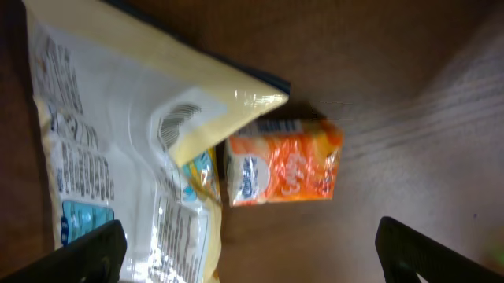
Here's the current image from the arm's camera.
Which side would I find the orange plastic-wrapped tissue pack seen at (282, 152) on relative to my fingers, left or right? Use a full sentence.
From the hand's current position, the orange plastic-wrapped tissue pack seen at (282, 152) is to the right.
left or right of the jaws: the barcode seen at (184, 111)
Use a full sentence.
In this image, the barcode seen at (184, 111) sits on the gripper's left.
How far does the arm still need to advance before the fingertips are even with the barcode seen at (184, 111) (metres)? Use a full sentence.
The gripper's remaining advance to be level with the barcode seen at (184, 111) is 0.035 m.
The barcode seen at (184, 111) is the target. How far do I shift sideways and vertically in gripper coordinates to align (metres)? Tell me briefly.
It's 0.029 m left and 0.035 m up.
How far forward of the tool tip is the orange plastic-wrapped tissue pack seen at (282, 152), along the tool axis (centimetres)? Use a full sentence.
The fingertips would come level with the orange plastic-wrapped tissue pack seen at (282, 152) after a forward move of 7.0 cm.
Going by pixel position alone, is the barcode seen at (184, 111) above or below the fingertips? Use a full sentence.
The barcode seen at (184, 111) appears above the fingertips in the 2D image.
